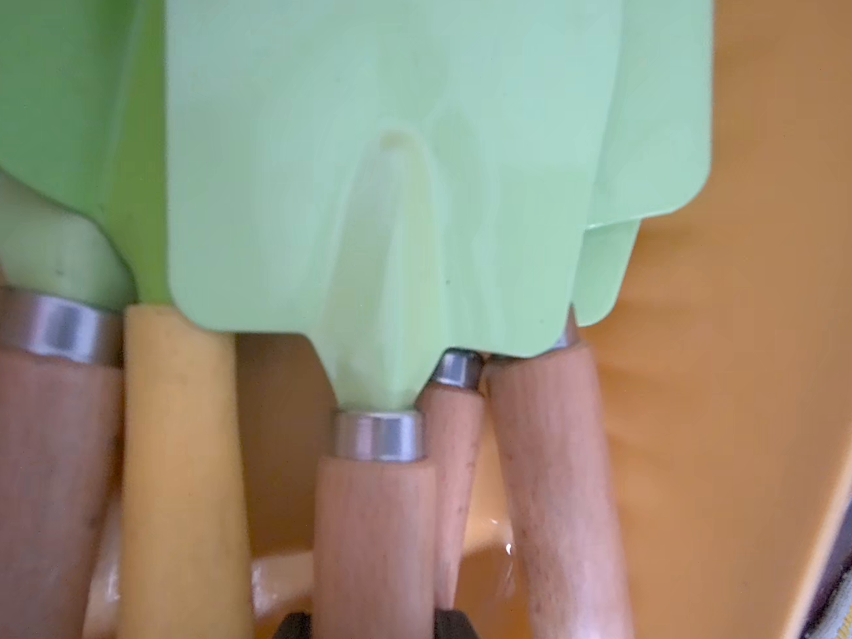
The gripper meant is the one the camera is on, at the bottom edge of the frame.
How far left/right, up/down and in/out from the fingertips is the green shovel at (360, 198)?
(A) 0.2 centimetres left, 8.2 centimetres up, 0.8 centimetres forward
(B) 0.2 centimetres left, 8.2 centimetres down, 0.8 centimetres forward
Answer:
A
